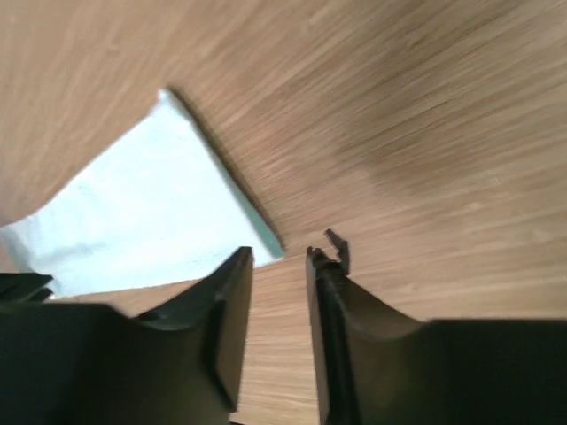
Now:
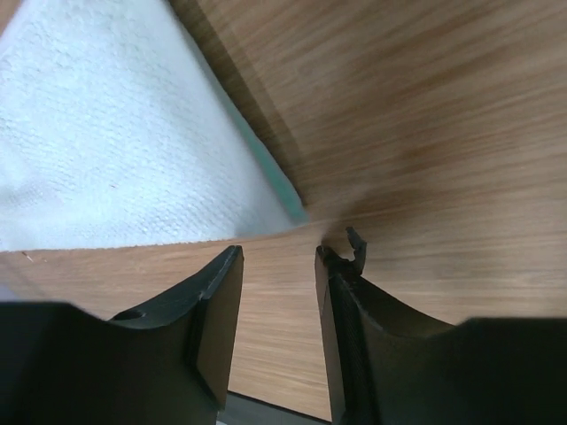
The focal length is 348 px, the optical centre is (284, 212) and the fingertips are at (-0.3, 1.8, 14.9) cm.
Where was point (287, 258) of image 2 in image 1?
[276, 286]
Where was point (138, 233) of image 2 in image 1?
[176, 272]
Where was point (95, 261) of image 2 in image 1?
[141, 300]
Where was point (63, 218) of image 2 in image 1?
[123, 264]
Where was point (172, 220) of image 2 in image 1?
[200, 261]
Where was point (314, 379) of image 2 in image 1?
[307, 396]
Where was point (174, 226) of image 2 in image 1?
[202, 265]
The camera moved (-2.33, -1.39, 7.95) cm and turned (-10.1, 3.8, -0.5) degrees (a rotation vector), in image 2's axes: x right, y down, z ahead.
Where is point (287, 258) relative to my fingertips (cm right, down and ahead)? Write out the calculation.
Match in image 1: (276, 286)
Lens distortion: small
Corrected for the turn = (276, 286) rotated by (10.1, -3.8, 0.5) degrees = (253, 224)
Parallax in x = 253 − 287 = -34 px
Pixels from centre = 253 − 284 = -31 px
Depth = (focal length × move right − pixels from centre × move ahead) / parallax = (348 × (-2.33) − (-31) × 7.95) / (-34) = (-810.84 − (-246.45)) / (-34) = -564.39 / (-34) = 16.6 cm
Right of the camera = (x − centre x) × depth / focal length = (287 − 284) × 16.6 / 348 = 0.1 cm
Down from the camera = (y − centre y) × depth / focal length = (258 − 212) × 16.6 / 348 = 2.2 cm
Offset = (right, down, depth) − fingertips = (0.1, 2.2, 16.6) − (-0.3, 1.8, 14.9) = (0.4, 0.4, 1.7) cm
Between the fingers? maybe
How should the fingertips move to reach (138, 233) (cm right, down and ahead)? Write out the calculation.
Match in image 1: (176, 272)
Lens distortion: small
Corrected for the turn = (176, 272) rotated by (10.1, -3.8, 0.5) degrees = (152, 210)
Parallax in y = 210 − 233 = -23 px
Pixels from centre = 210 − 212 = -2 px
Depth = (focal length × move down − pixels from centre × move ahead) / parallax = (348 × (-1.39) − (-2) × 7.95) / (-23) = (-483.72 − (-15.9)) / (-23) = -467.82 / (-23) = 20.3 cm
Right of the camera = (x − centre x) × depth / focal length = (138 − 284) × 20.3 / 348 = -8.5 cm
Down from the camera = (y − centre y) × depth / focal length = (233 − 212) × 20.3 / 348 = 1.2 cm
Offset = (right, down, depth) − fingertips = (-8.5, 1.2, 20.3) − (-0.3, 1.8, 14.9) = (-8.2, -0.6, 5.4) cm
Between the fingers? no
